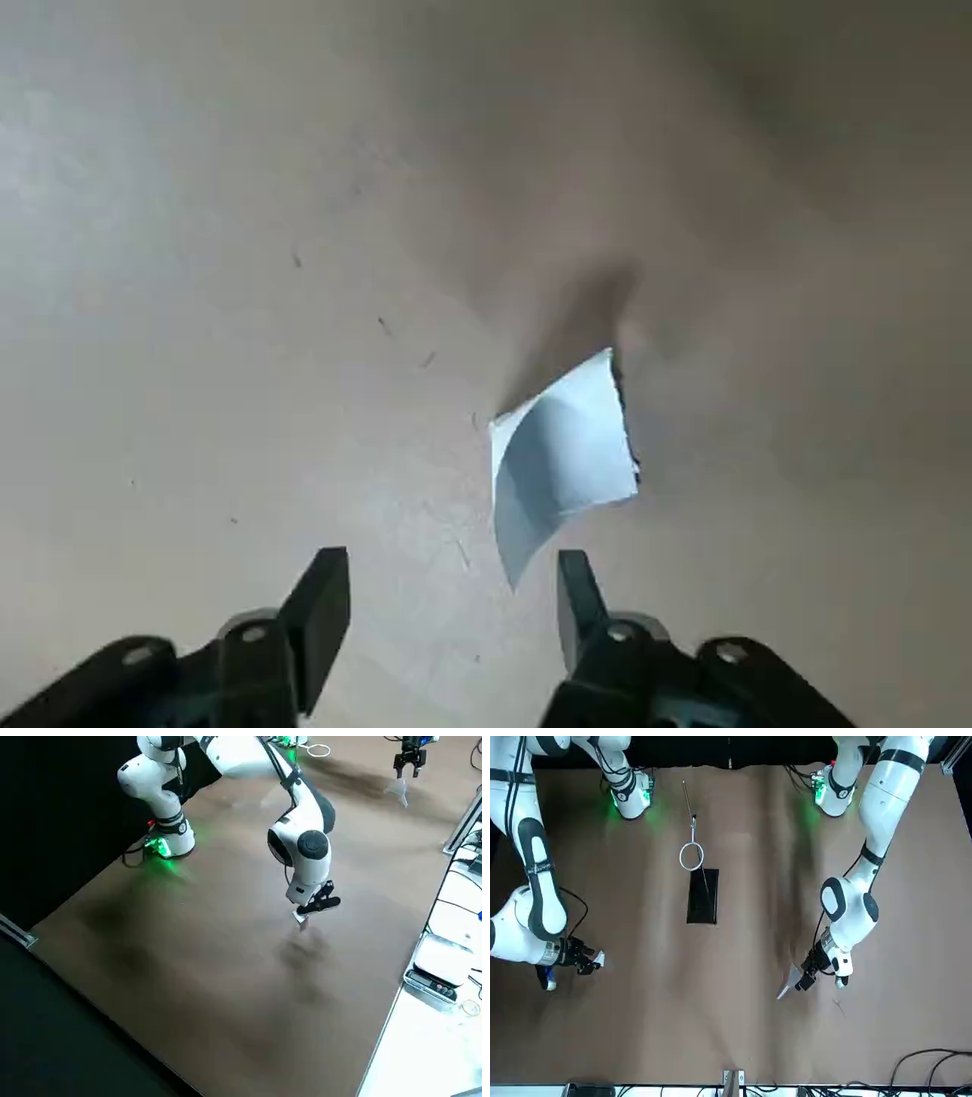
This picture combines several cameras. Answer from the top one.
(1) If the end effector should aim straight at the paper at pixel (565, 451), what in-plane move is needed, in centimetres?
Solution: 3.6cm right and 1.8cm up
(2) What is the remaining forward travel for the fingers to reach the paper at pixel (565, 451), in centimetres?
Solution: 5.5cm
